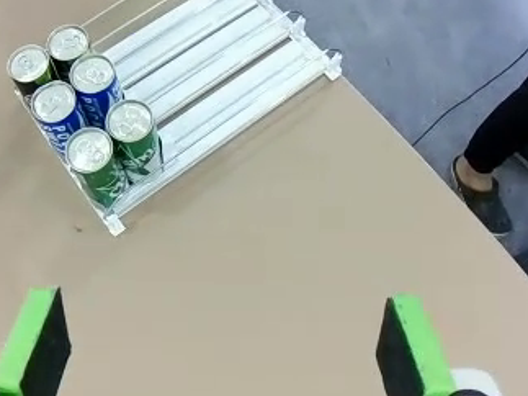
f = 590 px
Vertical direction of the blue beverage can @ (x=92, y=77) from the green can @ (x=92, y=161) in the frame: up
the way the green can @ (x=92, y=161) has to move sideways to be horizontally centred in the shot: right.
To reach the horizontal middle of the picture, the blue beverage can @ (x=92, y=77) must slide right.
